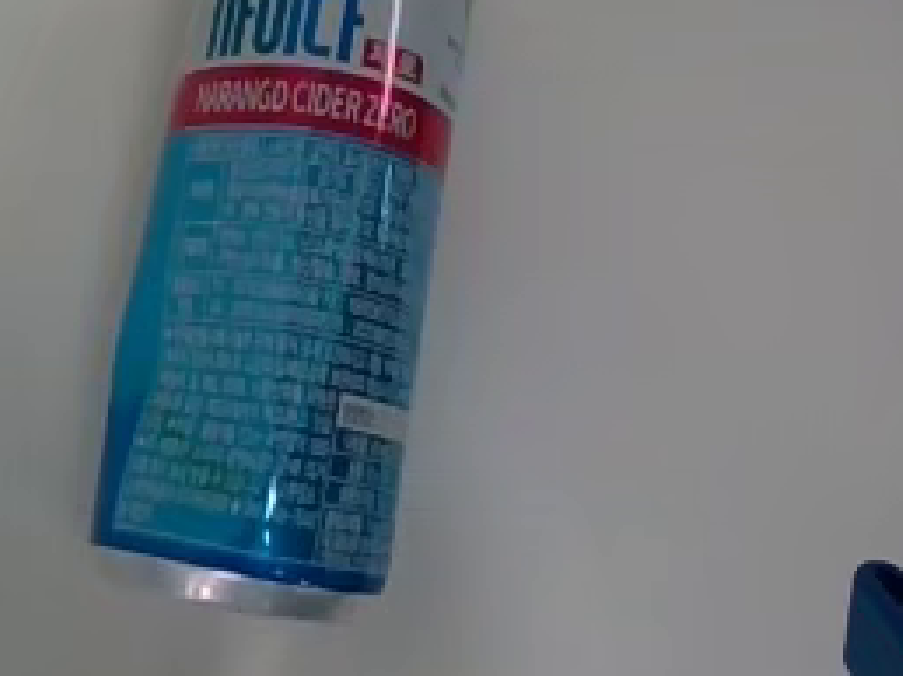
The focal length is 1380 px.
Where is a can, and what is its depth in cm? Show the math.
Location: (274, 316)
Edges: (152, 207), (432, 249)
Apparent size = sqrt((432 - 152)^2 + (249 - 207)^2) = 283 px
Real size: about 5.0 cm
Depth = focal length * real size / apparent size = 1380 * 5.0 / 283 = 24.4 cm
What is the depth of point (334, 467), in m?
0.225
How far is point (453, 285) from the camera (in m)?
0.274
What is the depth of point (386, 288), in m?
0.234
